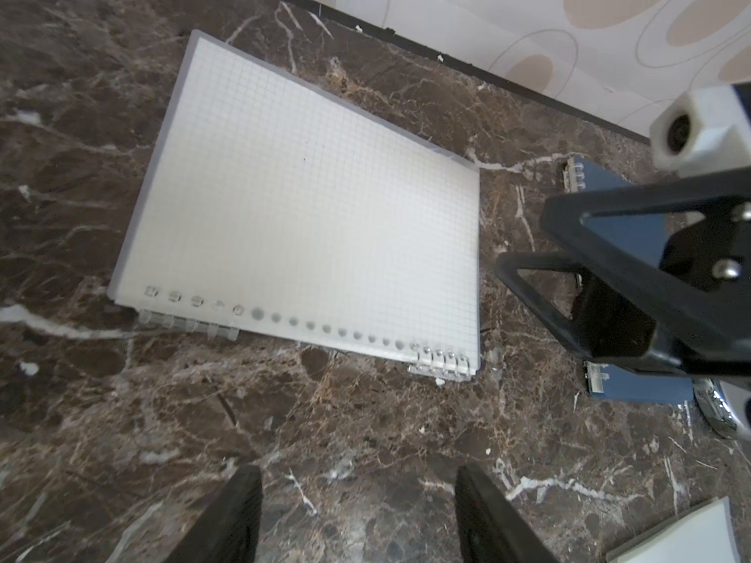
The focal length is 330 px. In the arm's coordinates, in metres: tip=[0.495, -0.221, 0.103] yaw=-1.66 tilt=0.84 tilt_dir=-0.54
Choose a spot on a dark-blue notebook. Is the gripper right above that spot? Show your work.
Dark-blue notebook: at (640, 394)
Where the gripper would land: (284, 441)
Gap right in the picture: about 0.314 m
Gap up in the picture: about 0.019 m
Picture right, in the arm's axes = (cos(yaw), sin(yaw)) = (cos(-1.66), sin(-1.66)) = (-0.089, -0.996)
Picture up, in the arm's axes = (-sin(yaw), cos(yaw)) = (0.996, -0.089)
Move = gap right * picture right + gap up * picture up = 0.314 * (-0.089, -0.996) + 0.019 * (0.996, -0.089) = (-0.009, -0.314) m
Target = tip + move = (0.495, -0.221) + (-0.009, -0.314) = (0.486, -0.535) m
Distance to move = sqrt((-0.009)^2 + (-0.314)^2) = 0.314 m
Lined up (within 0.02 m)? 0.314 >= 0.02, so no
